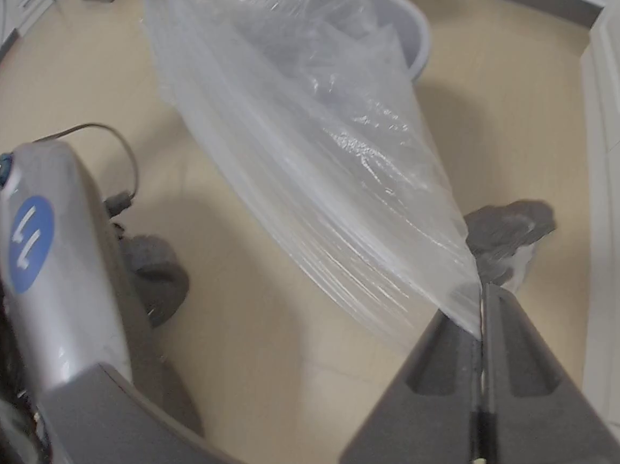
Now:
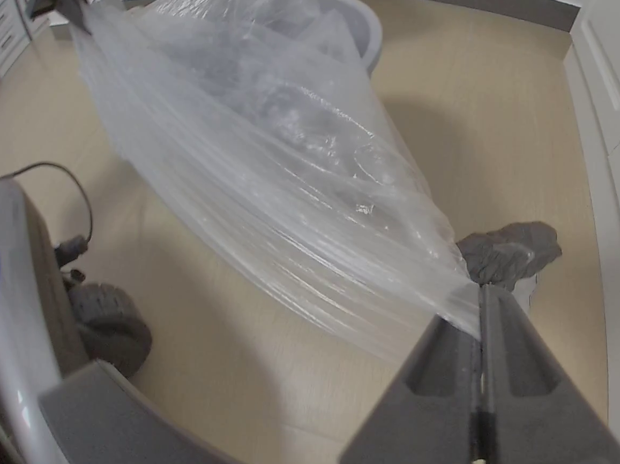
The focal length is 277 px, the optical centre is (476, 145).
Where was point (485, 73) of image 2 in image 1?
[507, 64]
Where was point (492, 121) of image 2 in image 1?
[510, 109]
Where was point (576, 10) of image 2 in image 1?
[598, 10]
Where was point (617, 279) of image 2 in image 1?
[602, 259]
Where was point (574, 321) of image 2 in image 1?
[561, 290]
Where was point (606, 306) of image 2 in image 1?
[590, 281]
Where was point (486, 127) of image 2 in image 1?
[504, 114]
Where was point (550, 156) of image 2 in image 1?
[558, 146]
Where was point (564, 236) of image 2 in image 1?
[560, 215]
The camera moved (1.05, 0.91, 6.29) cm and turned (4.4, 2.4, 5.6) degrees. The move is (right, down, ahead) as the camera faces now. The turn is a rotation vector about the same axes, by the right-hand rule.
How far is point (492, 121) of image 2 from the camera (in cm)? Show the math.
Same point in image 1: (510, 109)
Lens distortion: small
Without the rotation = (510, 109) rotated by (-4.4, -2.4, -5.6) degrees = (495, 128)
Parallax in y = 128 − 121 = 7 px, too small to triangulate
Estimated depth ≈ 53.2 cm
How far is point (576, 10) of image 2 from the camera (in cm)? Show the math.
Same point in image 1: (598, 10)
Lens distortion: too large to triangulate
Estimated depth ≈ 80.6 cm
